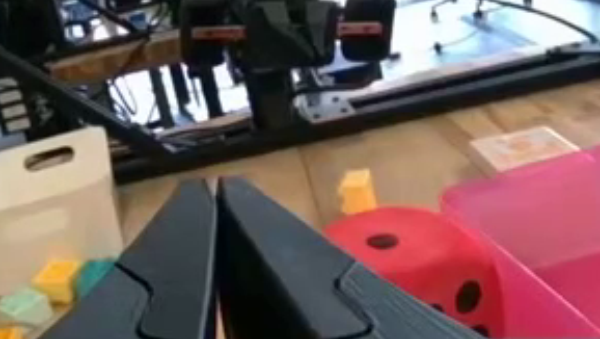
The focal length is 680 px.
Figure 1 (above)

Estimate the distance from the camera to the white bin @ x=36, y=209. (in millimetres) 539
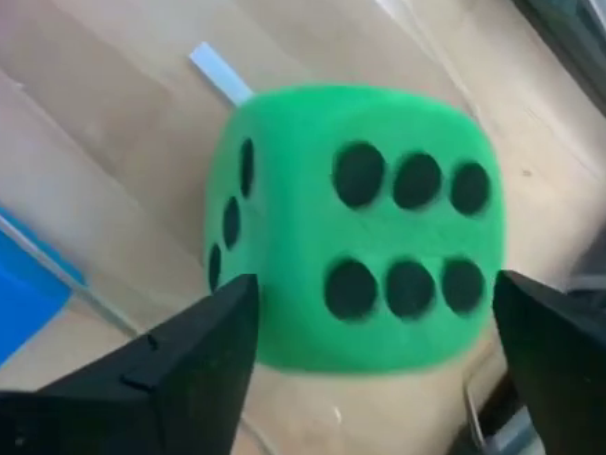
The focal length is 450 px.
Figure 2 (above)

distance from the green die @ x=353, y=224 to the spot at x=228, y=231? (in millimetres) 46
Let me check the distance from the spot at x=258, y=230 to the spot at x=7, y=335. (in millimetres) 100
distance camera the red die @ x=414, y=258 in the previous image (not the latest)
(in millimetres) 358
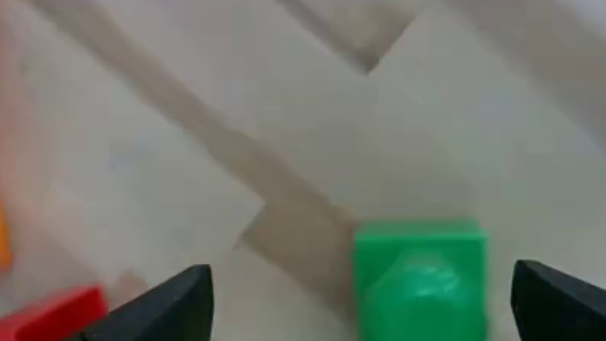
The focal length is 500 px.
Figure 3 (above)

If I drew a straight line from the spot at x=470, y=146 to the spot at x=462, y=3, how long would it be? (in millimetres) 35
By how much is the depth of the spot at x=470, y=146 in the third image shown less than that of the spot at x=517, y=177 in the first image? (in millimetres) 346
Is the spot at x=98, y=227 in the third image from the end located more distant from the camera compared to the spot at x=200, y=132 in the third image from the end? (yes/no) No.
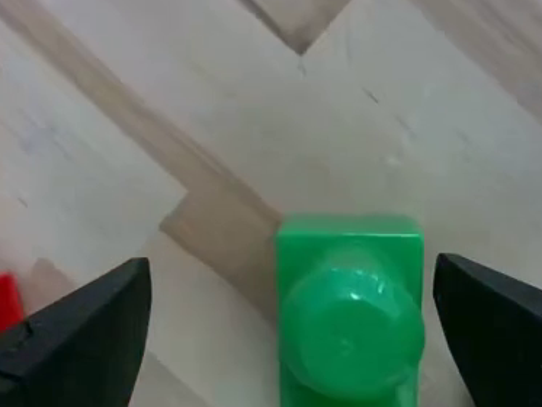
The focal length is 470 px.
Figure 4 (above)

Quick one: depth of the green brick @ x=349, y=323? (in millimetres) 86
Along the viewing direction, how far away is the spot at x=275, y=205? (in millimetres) 122
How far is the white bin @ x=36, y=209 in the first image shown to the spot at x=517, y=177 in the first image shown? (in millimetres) 362
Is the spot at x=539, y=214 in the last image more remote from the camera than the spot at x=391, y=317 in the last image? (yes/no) Yes.
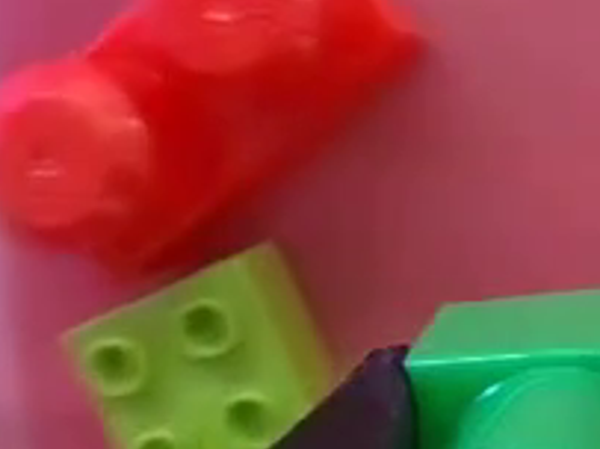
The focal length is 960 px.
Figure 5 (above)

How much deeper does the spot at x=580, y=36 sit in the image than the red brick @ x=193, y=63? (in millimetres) 22
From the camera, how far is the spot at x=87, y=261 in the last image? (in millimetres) 184
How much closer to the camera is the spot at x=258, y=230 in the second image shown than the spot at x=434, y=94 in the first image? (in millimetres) 681
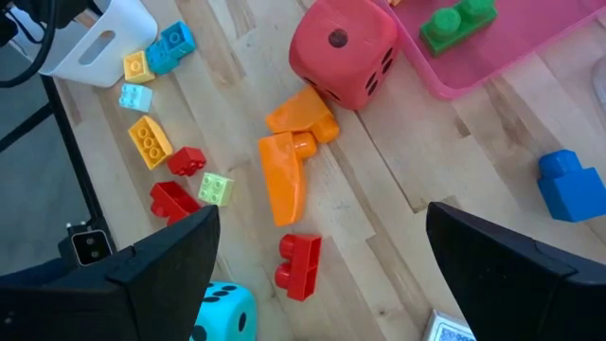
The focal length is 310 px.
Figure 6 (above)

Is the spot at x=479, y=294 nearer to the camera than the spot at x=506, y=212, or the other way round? spot at x=479, y=294
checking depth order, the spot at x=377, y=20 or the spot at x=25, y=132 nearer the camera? spot at x=377, y=20
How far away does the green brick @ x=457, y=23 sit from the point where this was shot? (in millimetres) 278
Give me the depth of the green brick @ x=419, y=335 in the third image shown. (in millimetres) 99
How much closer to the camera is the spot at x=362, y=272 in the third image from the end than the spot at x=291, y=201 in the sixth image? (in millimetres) 230
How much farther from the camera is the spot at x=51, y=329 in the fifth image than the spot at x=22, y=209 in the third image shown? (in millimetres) 33
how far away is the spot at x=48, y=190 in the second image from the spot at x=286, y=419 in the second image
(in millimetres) 147
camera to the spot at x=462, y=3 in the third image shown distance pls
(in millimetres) 125
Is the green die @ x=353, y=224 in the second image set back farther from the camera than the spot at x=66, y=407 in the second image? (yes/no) Yes.
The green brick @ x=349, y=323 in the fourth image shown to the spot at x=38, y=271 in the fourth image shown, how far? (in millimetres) 95
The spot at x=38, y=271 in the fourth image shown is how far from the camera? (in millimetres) 135
